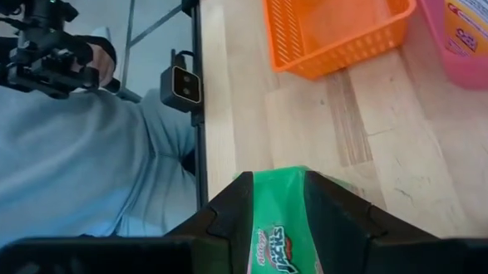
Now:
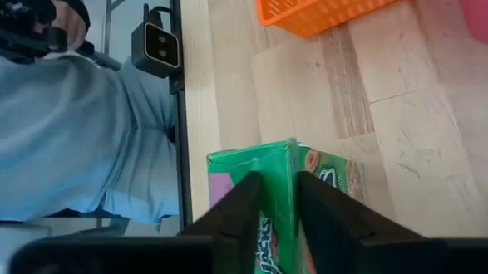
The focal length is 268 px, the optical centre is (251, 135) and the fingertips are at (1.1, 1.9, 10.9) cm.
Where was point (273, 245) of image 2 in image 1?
[288, 249]
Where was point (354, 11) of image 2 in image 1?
[352, 59]
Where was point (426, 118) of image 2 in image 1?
[416, 149]
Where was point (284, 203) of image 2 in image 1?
[296, 215]
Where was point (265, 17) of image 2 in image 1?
[277, 65]
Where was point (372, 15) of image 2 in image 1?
[367, 62]
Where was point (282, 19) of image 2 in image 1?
[291, 67]
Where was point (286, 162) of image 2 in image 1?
[298, 183]
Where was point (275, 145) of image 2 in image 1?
[286, 169]
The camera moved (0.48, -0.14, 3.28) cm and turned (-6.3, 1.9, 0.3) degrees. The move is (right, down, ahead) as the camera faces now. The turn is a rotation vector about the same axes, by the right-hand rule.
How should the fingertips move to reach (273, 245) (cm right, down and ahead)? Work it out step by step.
In image 1: (288, 249)
Lens distortion: small
Corrected for the turn = (288, 249) rotated by (6.3, -1.9, -0.3) degrees = (278, 215)
Parallax in y = 215 − 245 = -30 px
Pixels from centre = 215 − 135 = 80 px
Depth = (focal length × move down − pixels from centre × move ahead) / parallax = (268 × (-0.14) − 80 × 3.28) / (-30) = (-37.52 − 262.4) / (-30) = -299.92 / (-30) = 10.0 cm
Right of the camera = (x − centre x) × depth / focal length = (273 − 251) × 10.0 / 268 = 0.8 cm
Down from the camera = (y − centre y) × depth / focal length = (245 − 135) × 10.0 / 268 = 4.1 cm
Offset = (right, down, depth) − fingertips = (0.8, 4.1, 10.0) − (1.1, 1.9, 10.9) = (-0.3, 2.2, -0.9) cm
Between the fingers? maybe
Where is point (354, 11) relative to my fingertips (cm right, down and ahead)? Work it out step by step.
In image 1: (352, 59)
Lens distortion: small
Corrected for the turn = (352, 59) rotated by (6.3, -1.9, -0.3) degrees = (345, 27)
Parallax in y = 27 − 11 = 16 px
Pixels from centre = 27 − 135 = -108 px
Depth = (focal length × move down − pixels from centre × move ahead) / parallax = (268 × (-0.14) − (-108) × 3.28) / 16 = (-37.52 − (-354.24)) / 16 = 316.72 / 16 = 19.8 cm
Right of the camera ≈ 7.7 cm
Down from the camera ≈ -9.3 cm
Offset = (right, down, depth) − fingertips = (7.7, -9.3, 19.8) − (1.1, 1.9, 10.9) = (6.6, -11.2, 8.9) cm
Between the fingers? no
